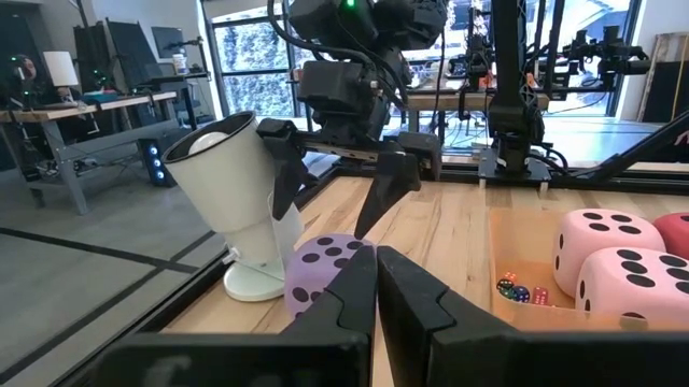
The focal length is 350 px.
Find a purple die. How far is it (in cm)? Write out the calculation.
Position in the image: (319, 259)
Edges: (285, 295), (347, 234)
Size in pixels = √((347 - 285)² + (295 - 234)²) = 87 px
Actual size ≈ 8.6 cm
Distance = focal length · actual size / size in pixels = 350 · 8.6 / 87 = 34.6 cm
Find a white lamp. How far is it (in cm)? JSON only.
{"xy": [219, 161], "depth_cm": 32.4}
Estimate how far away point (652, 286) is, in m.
0.259
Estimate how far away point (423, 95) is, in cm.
197.3
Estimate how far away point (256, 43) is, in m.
4.890
